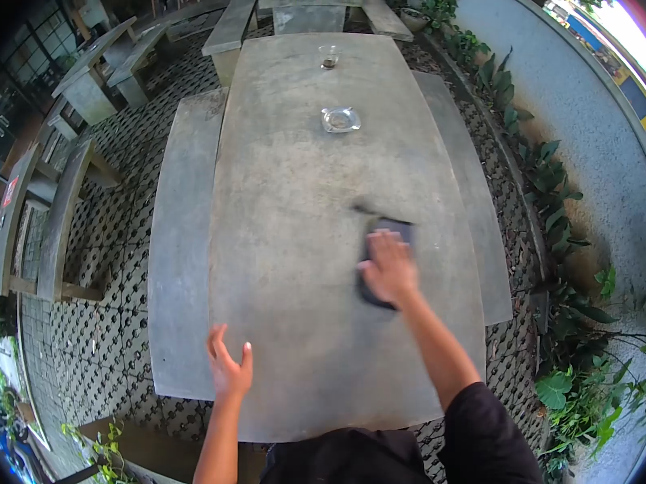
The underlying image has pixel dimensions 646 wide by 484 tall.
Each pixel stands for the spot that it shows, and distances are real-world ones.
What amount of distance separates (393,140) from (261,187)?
15.74 inches

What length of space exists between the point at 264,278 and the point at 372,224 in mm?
284

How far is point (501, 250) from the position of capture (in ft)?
2.838

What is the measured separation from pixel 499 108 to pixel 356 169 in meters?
2.054

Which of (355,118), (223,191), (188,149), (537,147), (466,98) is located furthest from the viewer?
(466,98)

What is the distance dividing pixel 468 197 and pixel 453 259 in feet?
1.909

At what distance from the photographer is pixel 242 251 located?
0.561 m

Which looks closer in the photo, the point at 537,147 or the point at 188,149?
the point at 188,149

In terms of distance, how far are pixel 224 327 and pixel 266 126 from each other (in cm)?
55.8

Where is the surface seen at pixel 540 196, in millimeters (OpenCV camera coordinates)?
(1710, -383, 1372)

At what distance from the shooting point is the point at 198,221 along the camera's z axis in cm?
86.0

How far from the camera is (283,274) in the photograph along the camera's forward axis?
1.806 feet

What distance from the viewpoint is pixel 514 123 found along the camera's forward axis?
1421 millimetres

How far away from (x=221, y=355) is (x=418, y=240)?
1.680 feet

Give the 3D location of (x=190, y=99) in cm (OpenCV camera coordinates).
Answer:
(-72.0, -78.2, 104.7)

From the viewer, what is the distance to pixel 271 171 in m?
0.627

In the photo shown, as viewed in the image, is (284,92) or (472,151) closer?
(284,92)

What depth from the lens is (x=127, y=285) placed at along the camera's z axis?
1.198 metres

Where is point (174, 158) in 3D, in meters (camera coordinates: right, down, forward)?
(-0.674, -0.389, 0.939)

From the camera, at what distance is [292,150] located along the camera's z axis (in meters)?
0.647

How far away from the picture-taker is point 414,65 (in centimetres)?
176.8

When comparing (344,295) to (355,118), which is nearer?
(344,295)

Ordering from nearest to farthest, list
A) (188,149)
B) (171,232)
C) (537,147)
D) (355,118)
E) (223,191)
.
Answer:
1. (223,191)
2. (355,118)
3. (171,232)
4. (188,149)
5. (537,147)
